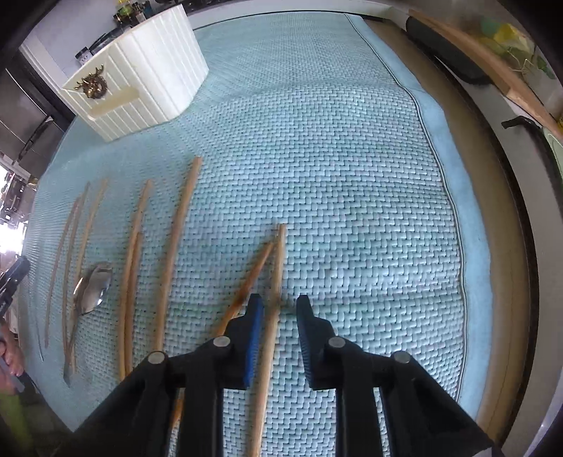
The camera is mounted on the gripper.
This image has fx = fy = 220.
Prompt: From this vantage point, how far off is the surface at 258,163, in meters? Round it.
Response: It's roughly 0.17 m from the lens.

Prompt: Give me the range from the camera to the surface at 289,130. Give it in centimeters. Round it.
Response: 17 cm or so.

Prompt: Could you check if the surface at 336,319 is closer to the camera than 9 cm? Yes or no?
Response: No.

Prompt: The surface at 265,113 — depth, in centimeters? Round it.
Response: 18 cm, roughly.

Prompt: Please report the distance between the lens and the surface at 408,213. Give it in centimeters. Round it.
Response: Roughly 14 cm.

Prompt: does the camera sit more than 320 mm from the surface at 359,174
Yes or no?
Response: No.

